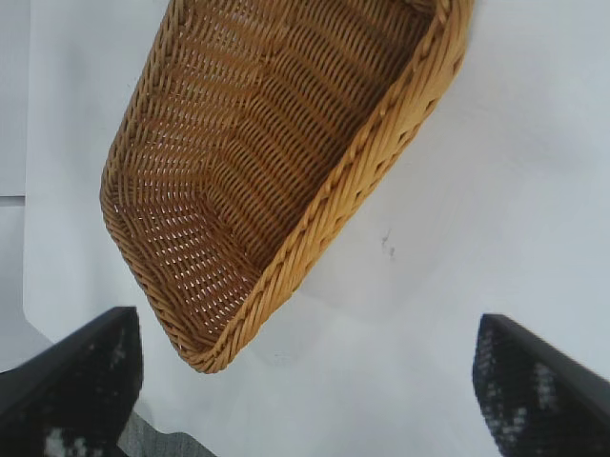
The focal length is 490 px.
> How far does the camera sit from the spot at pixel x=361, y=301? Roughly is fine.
approx. 31 cm
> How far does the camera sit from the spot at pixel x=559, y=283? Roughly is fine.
approx. 24 cm
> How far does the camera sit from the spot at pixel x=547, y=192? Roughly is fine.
approx. 24 cm
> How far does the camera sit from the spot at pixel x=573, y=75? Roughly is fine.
approx. 24 cm
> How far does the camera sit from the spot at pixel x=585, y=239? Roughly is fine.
approx. 23 cm
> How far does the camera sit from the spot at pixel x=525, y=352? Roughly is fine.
approx. 10 cm
